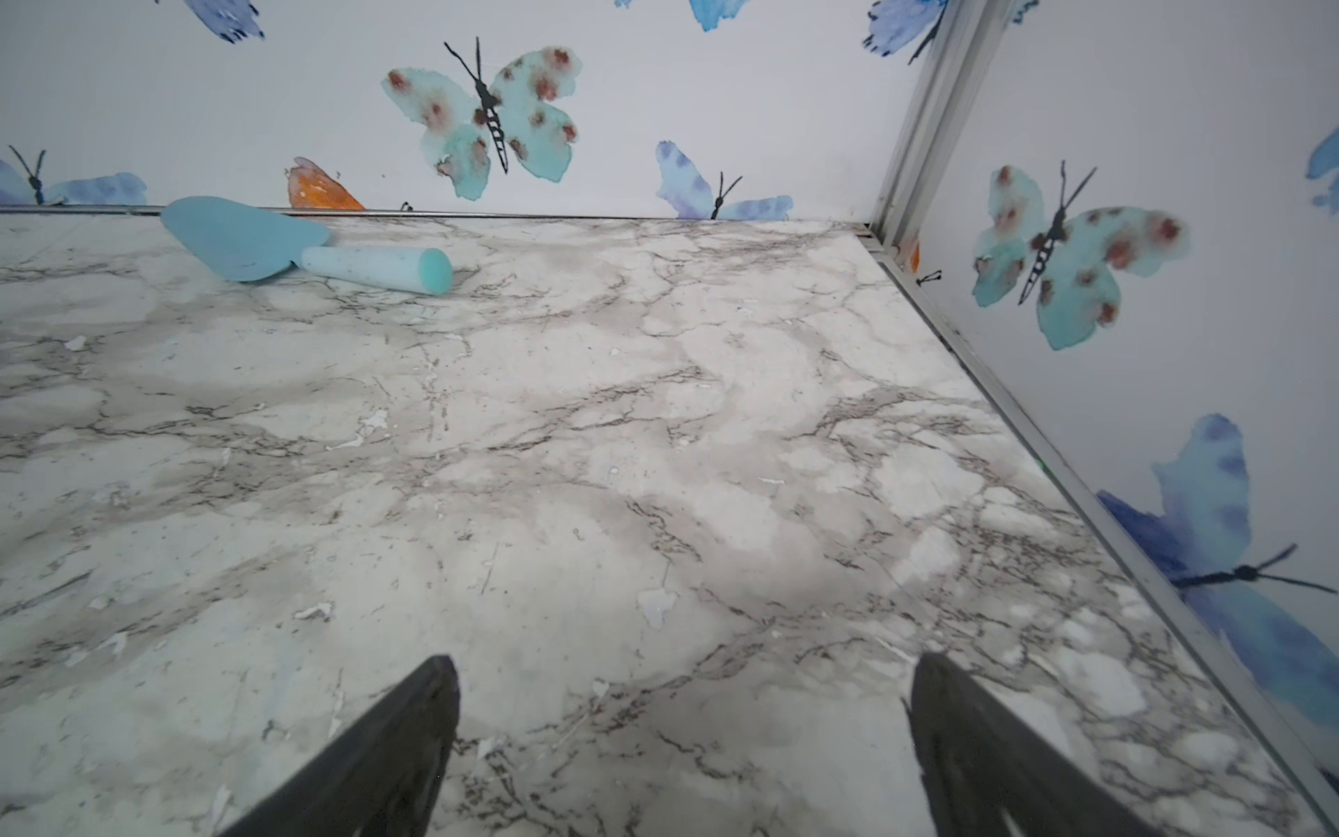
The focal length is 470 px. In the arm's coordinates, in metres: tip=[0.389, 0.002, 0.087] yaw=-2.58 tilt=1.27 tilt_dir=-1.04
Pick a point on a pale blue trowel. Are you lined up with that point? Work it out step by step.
Pale blue trowel: pixel (289, 247)
Where the gripper would land if lowered straight down: (654, 776)
Offset right in the image: about -0.255 m
Offset up in the image: about 0.262 m
Image right, in the arm's axes = (cos(yaw), sin(yaw)) = (cos(-2.58), sin(-2.58)) = (-0.846, -0.533)
Image up, in the arm's axes = (-sin(yaw), cos(yaw)) = (0.533, -0.846)
Move = offset right * image right + offset up * image up = -0.255 * (-0.846, -0.533) + 0.262 * (0.533, -0.846) = (0.355, -0.086) m
Target = tip + move = (0.389, 0.002) + (0.355, -0.086) = (0.744, -0.084) m
Distance to move = sqrt(0.355^2 + (-0.086)^2) = 0.365 m
Lined up (within 0.02 m)? 0.365 >= 0.02, so no
